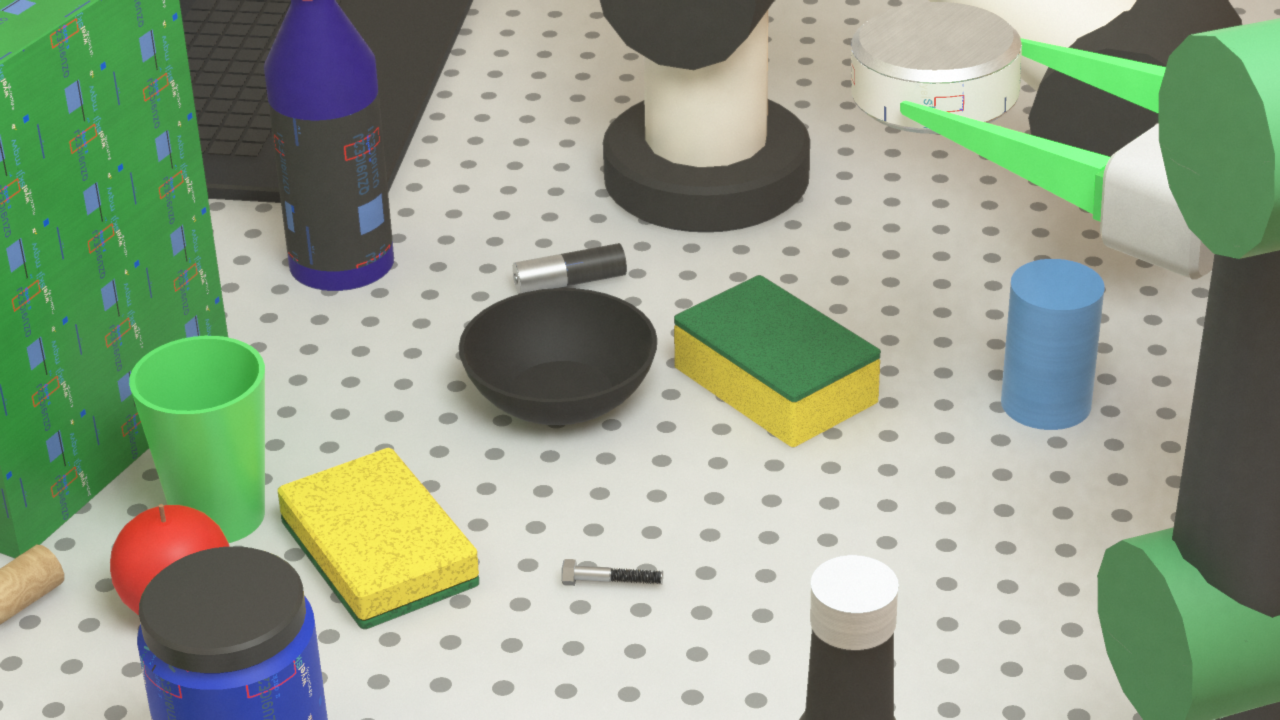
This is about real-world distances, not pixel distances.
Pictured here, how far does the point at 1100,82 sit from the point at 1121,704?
1.023 ft

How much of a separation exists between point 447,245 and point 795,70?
33.1cm

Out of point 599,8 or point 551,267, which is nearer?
point 551,267

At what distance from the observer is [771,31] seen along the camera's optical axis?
1.80 meters

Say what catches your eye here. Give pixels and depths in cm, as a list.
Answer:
- bolt (606, 574): 128.1 cm
- can (935, 63): 117.7 cm

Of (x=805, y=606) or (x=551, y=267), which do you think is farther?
(x=551, y=267)

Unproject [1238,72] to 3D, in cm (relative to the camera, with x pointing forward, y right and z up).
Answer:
(85.0, 21.2, 10.2)

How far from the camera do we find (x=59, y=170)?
4.113 feet

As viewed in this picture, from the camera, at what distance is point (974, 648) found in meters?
1.24

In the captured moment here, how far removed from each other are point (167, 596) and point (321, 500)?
223 mm

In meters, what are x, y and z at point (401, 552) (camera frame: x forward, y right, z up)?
(1.273, -0.127, -0.102)

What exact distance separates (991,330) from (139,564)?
0.55 m

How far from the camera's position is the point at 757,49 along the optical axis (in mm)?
1542

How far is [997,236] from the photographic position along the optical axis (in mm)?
1561

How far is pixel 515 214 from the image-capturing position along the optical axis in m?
1.60

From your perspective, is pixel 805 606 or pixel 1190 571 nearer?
pixel 1190 571

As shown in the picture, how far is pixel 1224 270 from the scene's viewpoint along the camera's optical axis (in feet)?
3.01

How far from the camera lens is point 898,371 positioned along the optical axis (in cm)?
144.1
